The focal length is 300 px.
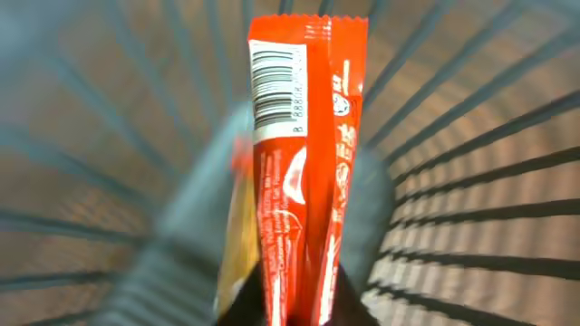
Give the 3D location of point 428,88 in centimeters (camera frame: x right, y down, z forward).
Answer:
(11.0, -6.1, 23.6)

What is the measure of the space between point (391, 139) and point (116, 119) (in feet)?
0.838

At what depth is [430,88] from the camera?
0.236 meters

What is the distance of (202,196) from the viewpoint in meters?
0.349

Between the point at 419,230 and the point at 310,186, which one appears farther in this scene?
the point at 419,230

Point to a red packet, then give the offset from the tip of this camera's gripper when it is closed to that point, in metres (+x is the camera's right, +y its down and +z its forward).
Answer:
[304,163], offset (0.004, -0.034, -0.027)

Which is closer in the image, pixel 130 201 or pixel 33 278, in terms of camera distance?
pixel 33 278

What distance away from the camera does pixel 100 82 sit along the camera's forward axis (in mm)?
164

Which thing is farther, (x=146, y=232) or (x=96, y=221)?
(x=146, y=232)

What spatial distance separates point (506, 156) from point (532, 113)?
0.123ft

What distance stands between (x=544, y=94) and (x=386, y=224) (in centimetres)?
20.7

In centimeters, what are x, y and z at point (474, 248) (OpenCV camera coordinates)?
(13.1, 6.1, 20.9)

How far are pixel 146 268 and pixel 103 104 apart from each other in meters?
0.208

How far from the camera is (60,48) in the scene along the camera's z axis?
0.446 feet

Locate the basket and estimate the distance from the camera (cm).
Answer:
(479,181), 23.8 cm

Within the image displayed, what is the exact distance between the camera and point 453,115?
242 mm

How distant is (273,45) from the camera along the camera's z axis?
0.073 meters

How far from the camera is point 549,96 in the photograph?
0.182 metres

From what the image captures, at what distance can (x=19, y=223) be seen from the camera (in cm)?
16.3
